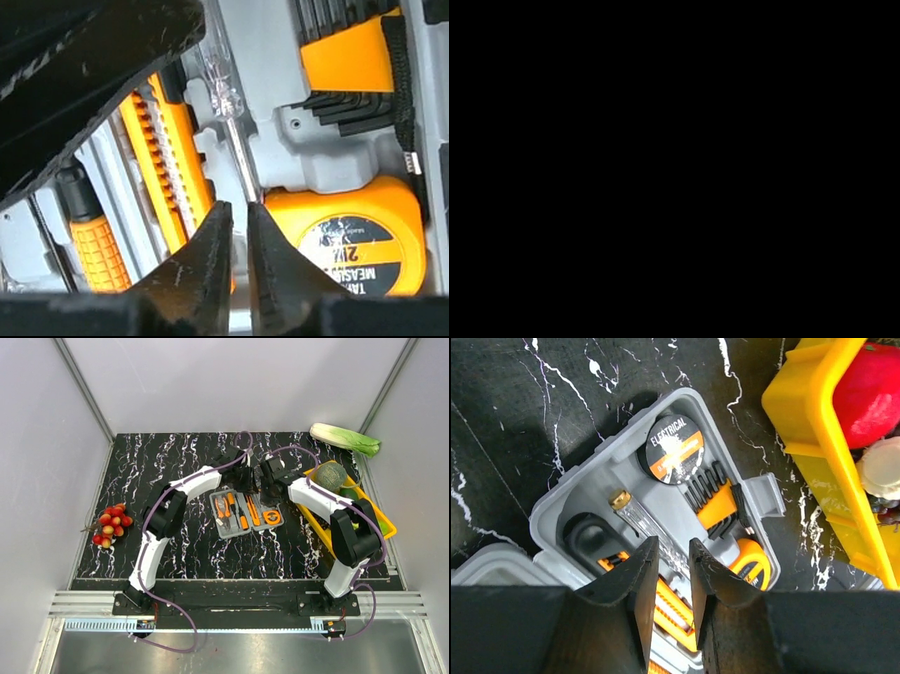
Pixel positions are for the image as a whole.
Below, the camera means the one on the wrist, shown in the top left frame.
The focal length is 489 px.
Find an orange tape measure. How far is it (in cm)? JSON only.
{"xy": [353, 238], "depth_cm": 18.7}
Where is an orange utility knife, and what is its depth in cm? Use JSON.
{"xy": [164, 168], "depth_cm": 19.8}
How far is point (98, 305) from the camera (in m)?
0.037
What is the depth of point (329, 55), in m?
0.173
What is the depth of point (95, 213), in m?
0.209
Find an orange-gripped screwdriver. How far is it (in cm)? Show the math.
Location: (98, 249)
Edges: (71, 234), (106, 220)
Size in pixels = √((106 - 71)² + (234 - 220)²) = 38 px
Actual size ≈ 1.7 cm
Distance = focal length · actual size / size in pixels = 489 · 1.7 / 38 = 21.9 cm
